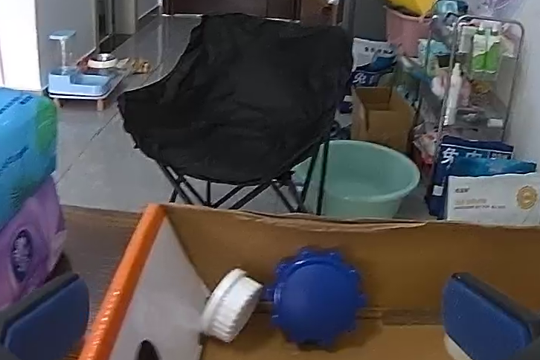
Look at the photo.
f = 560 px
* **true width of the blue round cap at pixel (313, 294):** 5.1cm
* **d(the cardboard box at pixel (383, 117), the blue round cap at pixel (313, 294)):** 181.5cm
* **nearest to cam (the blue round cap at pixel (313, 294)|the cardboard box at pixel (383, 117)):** The blue round cap
